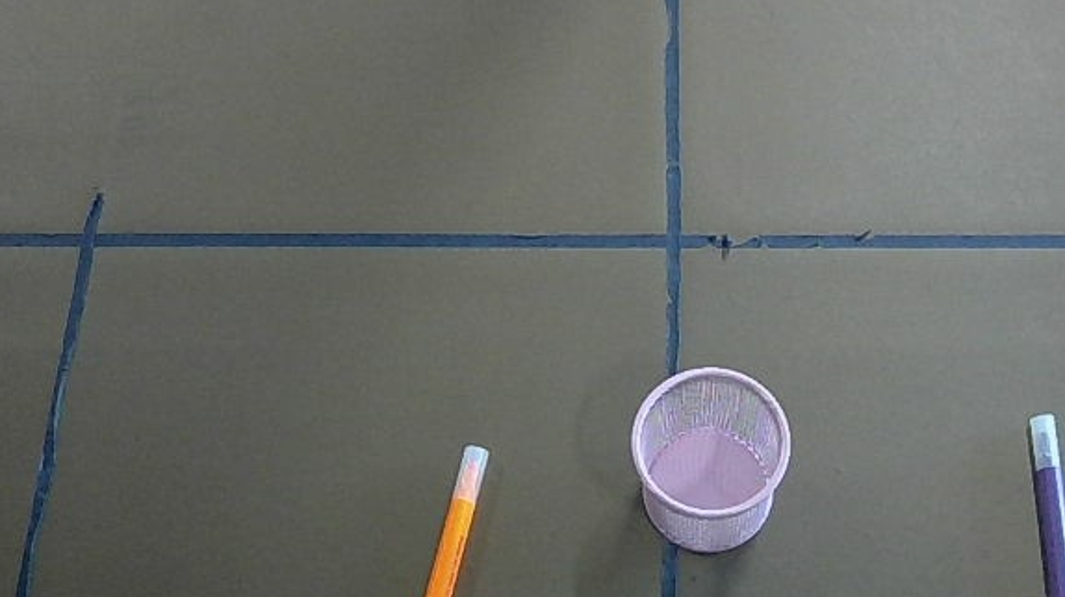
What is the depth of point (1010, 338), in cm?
87.5
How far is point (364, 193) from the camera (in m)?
0.91
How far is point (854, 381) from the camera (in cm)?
86.3
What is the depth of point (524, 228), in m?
0.90
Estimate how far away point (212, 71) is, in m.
0.94
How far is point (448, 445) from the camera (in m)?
0.85
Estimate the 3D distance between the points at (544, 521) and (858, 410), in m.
0.22
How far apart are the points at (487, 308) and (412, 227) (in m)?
0.08
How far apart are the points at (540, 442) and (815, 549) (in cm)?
19.1
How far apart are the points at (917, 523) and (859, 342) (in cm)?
13.0
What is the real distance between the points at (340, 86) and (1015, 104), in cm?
49.0
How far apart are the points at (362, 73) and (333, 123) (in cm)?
4.6
